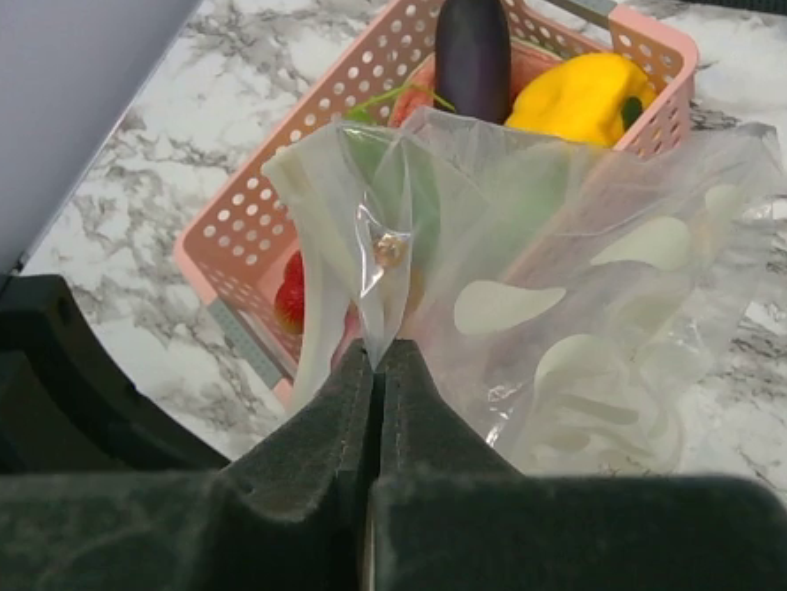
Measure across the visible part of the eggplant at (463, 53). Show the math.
Real size ≈ 4.9 cm
Endpoints: (435, 53), (511, 53)
Size in pixels = 511 - 435 = 76 px
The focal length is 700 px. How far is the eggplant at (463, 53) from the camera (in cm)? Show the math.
Distance = focal length × real size / size in pixels = 700 × 4.9 / 76 = 45.1 cm
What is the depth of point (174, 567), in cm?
3.2
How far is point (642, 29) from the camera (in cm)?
38.3
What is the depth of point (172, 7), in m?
0.756
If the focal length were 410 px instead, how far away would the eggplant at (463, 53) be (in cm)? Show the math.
Distance = focal length × real size / size in pixels = 410 × 4.9 / 76 = 26.4 cm
